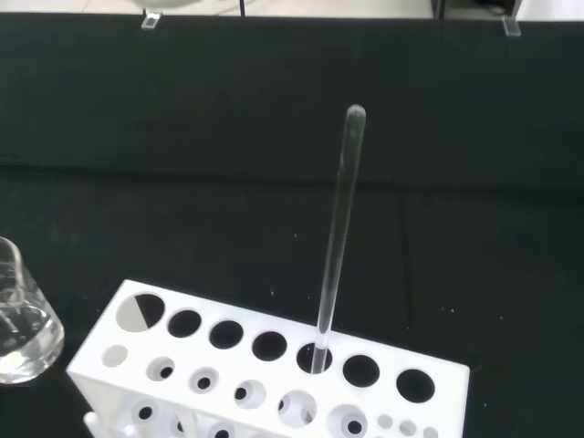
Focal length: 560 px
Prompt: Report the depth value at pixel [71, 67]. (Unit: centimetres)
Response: 72.5 centimetres

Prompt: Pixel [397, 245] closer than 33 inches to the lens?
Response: yes

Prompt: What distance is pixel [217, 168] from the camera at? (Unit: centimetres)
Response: 58.5 centimetres

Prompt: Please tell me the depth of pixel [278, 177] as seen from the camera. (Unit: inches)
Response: 22.6 inches

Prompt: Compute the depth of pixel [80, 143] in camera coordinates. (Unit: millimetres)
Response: 618 millimetres

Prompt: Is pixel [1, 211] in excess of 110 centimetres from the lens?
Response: no

